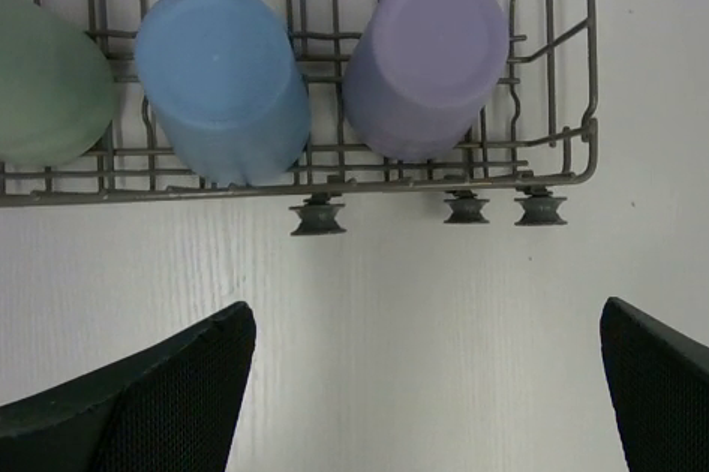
<question>If the green opaque plastic tumbler @ (27, 90) were pushed directly toward the centre of the photo, which way would it move in the image, right or left?</question>
<answer>right</answer>
<question>Would the claim 'the lilac cup sits to the left of the green opaque plastic tumbler @ (27, 90) from the camera's view' be accurate?</question>
<answer>no</answer>
<question>If a cover slid in from the right edge of the image, would the blue opaque plastic tumbler @ (221, 80) be hidden after or before the lilac cup?</question>
<answer>after</answer>
